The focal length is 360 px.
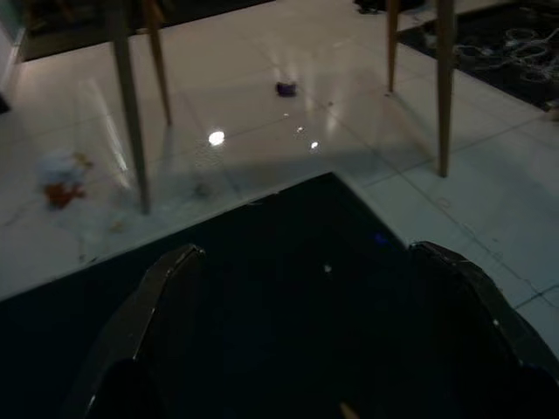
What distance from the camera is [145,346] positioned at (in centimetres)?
6.8

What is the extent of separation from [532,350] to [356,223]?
1.016 m

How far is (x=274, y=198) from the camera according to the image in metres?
1.168

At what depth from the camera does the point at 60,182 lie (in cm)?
129.9

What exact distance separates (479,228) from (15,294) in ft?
4.371

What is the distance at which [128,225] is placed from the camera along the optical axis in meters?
1.147

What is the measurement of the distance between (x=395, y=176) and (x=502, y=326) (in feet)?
3.888

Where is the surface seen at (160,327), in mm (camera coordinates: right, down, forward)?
(-26, 25, 74)

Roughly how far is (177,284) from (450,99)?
113.2 cm

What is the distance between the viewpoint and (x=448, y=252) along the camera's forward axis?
9.5cm

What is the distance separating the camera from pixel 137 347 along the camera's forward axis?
0.067 metres

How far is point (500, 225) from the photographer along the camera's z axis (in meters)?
1.016

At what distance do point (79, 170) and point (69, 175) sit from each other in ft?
0.166

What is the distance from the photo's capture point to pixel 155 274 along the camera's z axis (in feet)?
0.282

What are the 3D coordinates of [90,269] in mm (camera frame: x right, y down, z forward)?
(-564, 177, 1028)

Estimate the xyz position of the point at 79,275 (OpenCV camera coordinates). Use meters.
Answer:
(-0.591, 0.193, 1.016)

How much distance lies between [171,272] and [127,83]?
1.005 metres

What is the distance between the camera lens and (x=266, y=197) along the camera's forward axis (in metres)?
1.175
